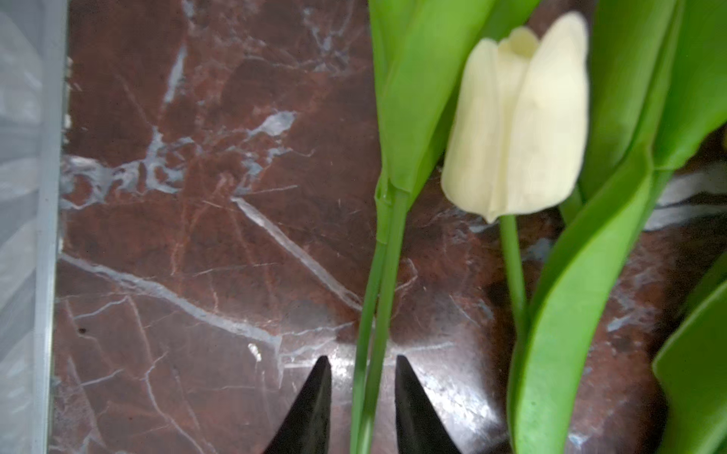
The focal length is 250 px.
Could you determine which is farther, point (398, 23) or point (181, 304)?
point (181, 304)

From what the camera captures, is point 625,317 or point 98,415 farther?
point 98,415

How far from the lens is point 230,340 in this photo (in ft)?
0.369

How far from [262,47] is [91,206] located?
0.319ft

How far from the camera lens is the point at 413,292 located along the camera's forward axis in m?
0.101

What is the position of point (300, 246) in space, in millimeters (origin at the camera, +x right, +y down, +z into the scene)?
(-25, 8, 102)

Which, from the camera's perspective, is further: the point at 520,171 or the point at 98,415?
the point at 98,415

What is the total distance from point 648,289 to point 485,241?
60 mm

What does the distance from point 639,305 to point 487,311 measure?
0.053 meters

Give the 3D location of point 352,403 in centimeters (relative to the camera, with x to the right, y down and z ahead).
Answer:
(-0.4, 7.1, 10.9)

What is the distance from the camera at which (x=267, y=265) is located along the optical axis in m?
0.105

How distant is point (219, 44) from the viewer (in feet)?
0.307

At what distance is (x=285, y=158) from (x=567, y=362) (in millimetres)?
114

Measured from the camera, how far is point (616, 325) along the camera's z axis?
0.095 m

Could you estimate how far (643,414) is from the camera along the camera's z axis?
0.324 ft

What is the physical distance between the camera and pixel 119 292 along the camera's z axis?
115 mm

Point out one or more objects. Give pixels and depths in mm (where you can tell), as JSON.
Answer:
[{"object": "white tulip", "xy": [519, 126], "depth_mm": 60}, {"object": "thin green stem", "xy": [386, 300]}]

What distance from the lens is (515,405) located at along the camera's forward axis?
0.084 m
